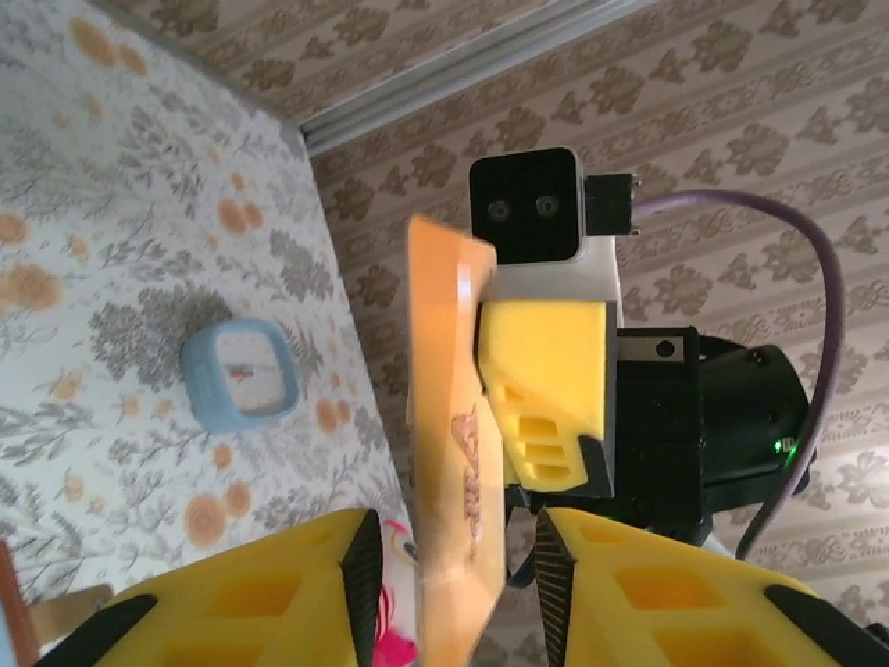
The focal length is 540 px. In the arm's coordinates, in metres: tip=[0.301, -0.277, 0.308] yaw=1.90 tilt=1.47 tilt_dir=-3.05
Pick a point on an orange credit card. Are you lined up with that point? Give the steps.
Orange credit card: pixel (459, 443)
Where the gripper would land if lowered vertically: (423, 541)
Error right in the picture ≈ 0.001 m
Error up in the picture ≈ 0.020 m
Picture right, in the arm's axes = (cos(yaw), sin(yaw)) = (cos(1.90), sin(1.90)) = (-0.323, 0.946)
Picture up, in the arm's axes = (-sin(yaw), cos(yaw)) = (-0.946, -0.323)
Move = error right × picture right + error up × picture up = 0.001 × (-0.323, 0.946) + 0.020 × (-0.946, -0.323) = (-0.019, -0.006) m
New position = tip + move = (0.301, -0.277) + (-0.019, -0.006) = (0.282, -0.283) m
Distance to move = √((-0.019)² + (-0.006)²) = 0.01992 m
Lined up (within 0.02 m)? 0.01992 < 0.02, so yes
